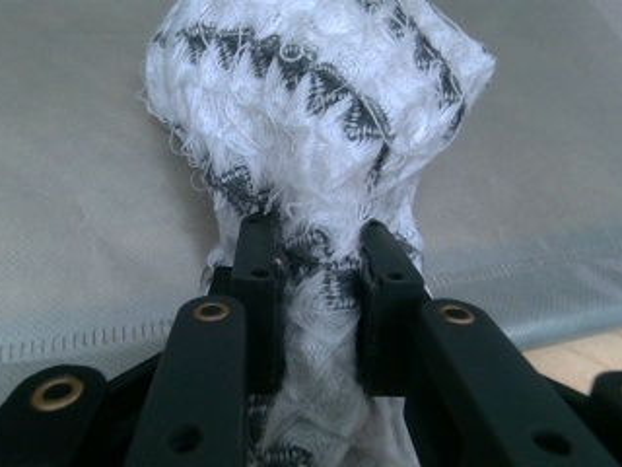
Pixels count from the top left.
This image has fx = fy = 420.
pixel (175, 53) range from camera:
9.2 centimetres
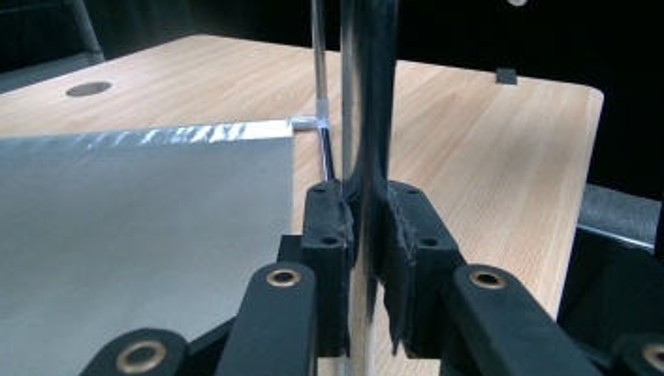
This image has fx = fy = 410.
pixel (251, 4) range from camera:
141.2 centimetres
